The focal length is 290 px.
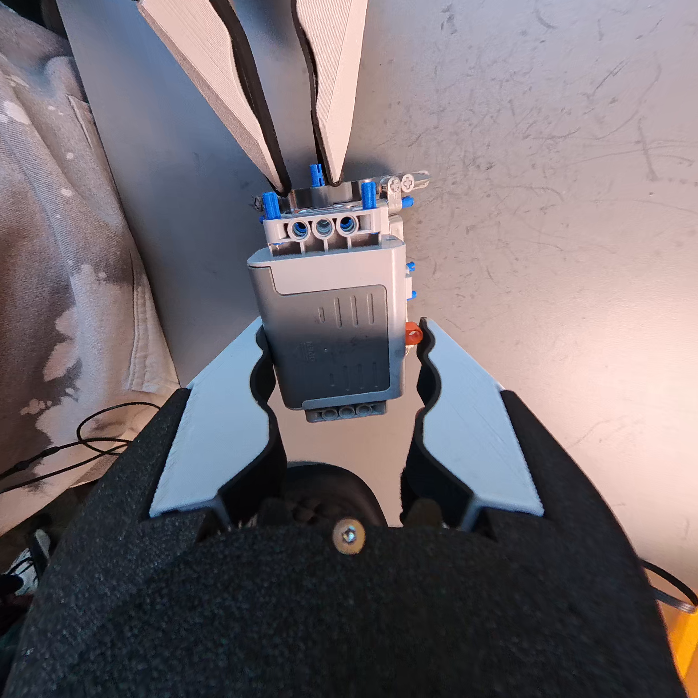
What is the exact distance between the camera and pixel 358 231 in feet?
0.32

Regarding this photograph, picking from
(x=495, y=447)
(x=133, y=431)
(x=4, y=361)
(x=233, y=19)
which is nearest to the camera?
(x=495, y=447)

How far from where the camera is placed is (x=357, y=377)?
0.12 meters

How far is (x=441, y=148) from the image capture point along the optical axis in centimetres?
15.9

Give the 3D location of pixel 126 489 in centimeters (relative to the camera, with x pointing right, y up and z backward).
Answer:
(-4.8, -3.0, -6.3)

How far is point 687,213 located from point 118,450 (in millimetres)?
401

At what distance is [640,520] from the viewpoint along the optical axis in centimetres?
20.4

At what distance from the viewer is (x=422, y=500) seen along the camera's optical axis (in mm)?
61

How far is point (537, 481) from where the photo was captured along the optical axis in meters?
0.07

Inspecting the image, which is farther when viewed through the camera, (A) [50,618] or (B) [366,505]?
(B) [366,505]

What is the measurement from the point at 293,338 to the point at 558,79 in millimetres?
180

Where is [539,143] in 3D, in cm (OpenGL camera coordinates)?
(9.9, 10.6, -15.2)

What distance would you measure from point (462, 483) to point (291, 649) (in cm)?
4.2

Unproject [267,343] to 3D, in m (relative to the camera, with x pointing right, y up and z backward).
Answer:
(-0.033, 0.002, -0.117)

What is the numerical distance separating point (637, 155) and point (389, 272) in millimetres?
154

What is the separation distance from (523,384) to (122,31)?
31.8 cm

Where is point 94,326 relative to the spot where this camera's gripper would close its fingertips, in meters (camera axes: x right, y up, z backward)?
(-0.153, -0.001, -0.023)

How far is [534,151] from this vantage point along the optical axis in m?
0.15

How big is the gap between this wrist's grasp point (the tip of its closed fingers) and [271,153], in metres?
0.08

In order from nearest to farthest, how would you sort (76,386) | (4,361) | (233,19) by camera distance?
(233,19) → (4,361) → (76,386)

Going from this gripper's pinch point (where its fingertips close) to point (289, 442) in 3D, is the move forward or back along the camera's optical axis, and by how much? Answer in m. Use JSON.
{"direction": "forward", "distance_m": 0.082}

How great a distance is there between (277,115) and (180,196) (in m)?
0.08

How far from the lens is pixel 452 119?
155mm

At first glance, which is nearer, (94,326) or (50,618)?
(50,618)

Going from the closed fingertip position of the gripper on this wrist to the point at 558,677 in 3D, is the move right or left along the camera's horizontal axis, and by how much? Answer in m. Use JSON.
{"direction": "right", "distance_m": 0.027}

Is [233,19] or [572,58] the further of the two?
[572,58]

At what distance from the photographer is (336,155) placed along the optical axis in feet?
0.39
